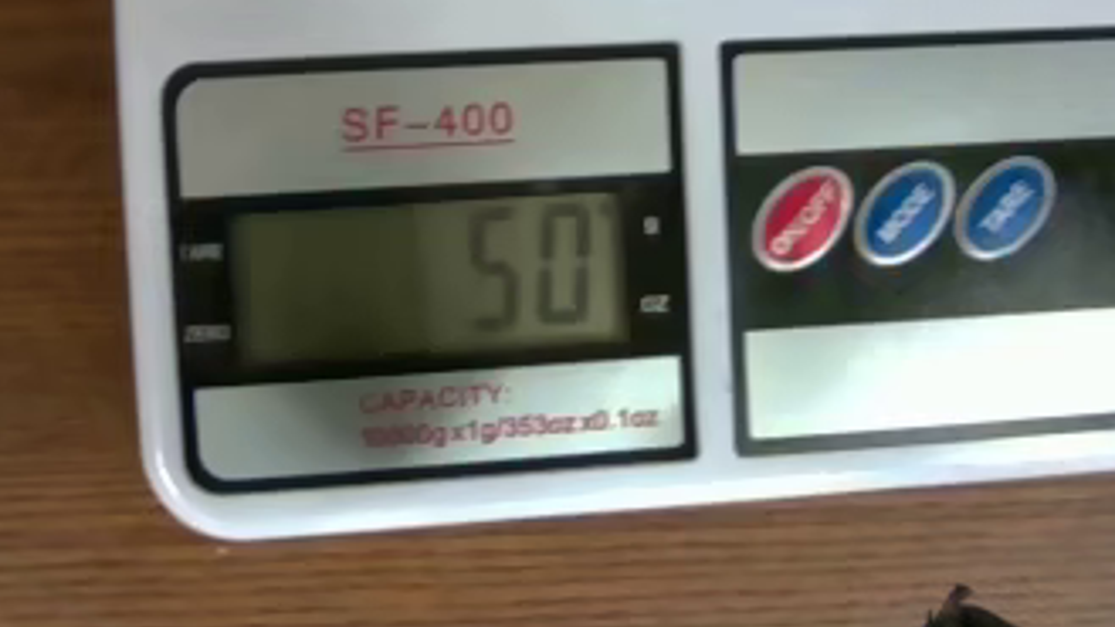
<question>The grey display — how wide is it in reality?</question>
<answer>around 2.0 cm</answer>
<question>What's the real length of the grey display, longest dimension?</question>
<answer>around 5.1 cm</answer>
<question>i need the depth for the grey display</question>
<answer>around 14.6 cm</answer>
